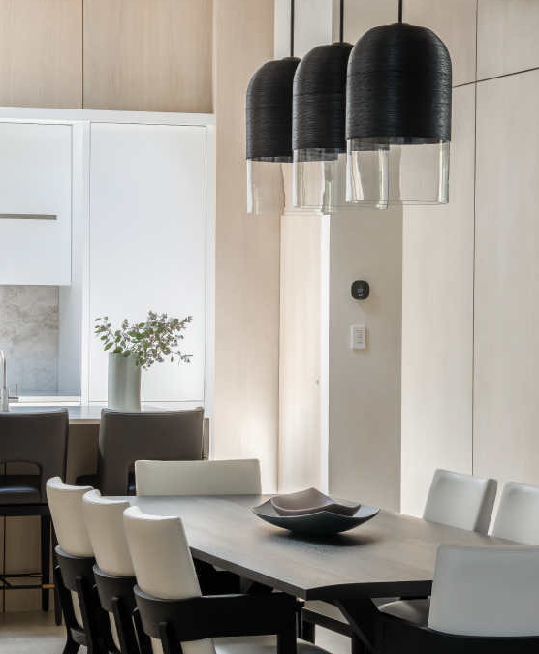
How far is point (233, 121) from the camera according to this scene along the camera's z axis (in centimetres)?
821

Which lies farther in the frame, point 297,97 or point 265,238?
point 265,238

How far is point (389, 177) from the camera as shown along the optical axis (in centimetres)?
336

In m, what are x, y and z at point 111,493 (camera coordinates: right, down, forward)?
(-0.76, 0.80, 5.83)

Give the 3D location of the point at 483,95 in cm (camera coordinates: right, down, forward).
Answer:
(100, -108, 568)

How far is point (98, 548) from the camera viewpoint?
11.6 ft

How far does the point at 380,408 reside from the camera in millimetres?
7178

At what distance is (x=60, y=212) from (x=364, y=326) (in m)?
2.32

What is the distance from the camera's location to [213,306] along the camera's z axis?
819 cm

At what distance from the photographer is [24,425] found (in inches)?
219

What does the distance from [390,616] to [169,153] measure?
581cm

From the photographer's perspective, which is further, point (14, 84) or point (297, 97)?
point (14, 84)

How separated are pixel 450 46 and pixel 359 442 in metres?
2.39

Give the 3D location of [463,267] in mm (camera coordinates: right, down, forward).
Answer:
(937, -285, 5829)

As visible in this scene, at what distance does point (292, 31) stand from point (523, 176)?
6.57 ft

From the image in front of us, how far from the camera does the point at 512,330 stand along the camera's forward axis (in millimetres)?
5433

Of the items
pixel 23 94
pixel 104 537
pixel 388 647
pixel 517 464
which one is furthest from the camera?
pixel 23 94

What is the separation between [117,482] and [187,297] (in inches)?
104

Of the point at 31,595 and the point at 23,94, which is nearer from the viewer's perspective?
the point at 31,595

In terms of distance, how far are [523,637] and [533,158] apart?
3056 millimetres

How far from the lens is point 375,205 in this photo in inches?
136

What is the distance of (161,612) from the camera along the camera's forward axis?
3.10 m

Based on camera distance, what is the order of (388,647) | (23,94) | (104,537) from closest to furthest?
1. (388,647)
2. (104,537)
3. (23,94)
